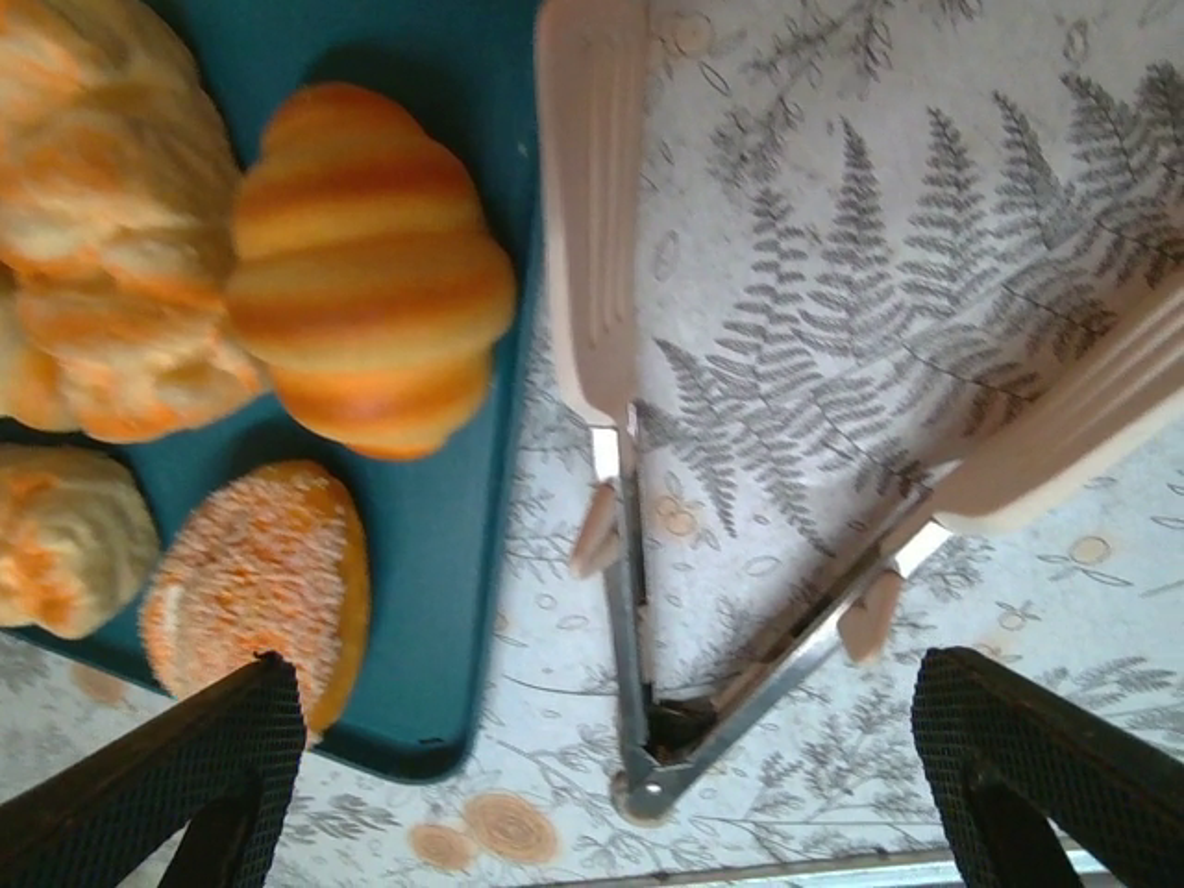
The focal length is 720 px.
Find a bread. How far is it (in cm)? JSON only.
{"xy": [80, 546], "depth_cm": 23.1}
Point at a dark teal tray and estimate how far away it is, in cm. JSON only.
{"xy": [446, 56], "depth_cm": 17.2}
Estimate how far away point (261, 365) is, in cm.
19.3
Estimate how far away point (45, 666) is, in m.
0.335
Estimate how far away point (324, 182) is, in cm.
15.3
